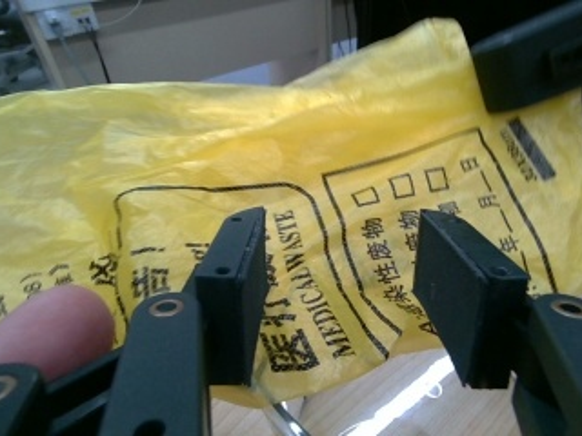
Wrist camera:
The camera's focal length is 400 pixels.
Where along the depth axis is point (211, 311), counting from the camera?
Roughly 7.7 centimeters.
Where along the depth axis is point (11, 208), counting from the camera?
Roughly 15.4 centimeters.
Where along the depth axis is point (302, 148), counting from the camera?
Roughly 16.6 centimeters.
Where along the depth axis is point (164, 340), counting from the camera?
Roughly 6.3 centimeters.
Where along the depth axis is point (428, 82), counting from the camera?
Roughly 15.3 centimeters.
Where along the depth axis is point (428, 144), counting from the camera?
Roughly 15.8 centimeters.
